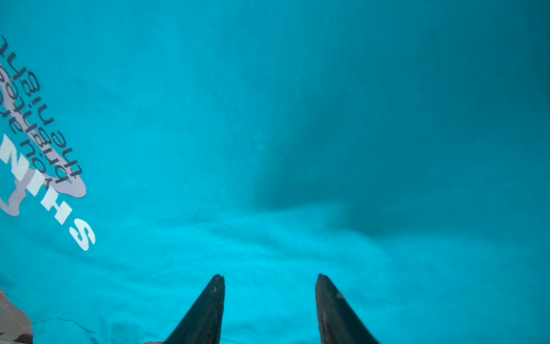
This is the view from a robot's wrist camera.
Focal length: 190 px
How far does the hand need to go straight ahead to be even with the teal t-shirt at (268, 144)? 1.7 inches.
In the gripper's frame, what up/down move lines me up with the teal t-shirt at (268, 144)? Up by 2.0 inches.
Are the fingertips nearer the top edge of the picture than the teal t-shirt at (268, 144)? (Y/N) N.
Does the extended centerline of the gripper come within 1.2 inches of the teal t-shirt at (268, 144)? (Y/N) N.
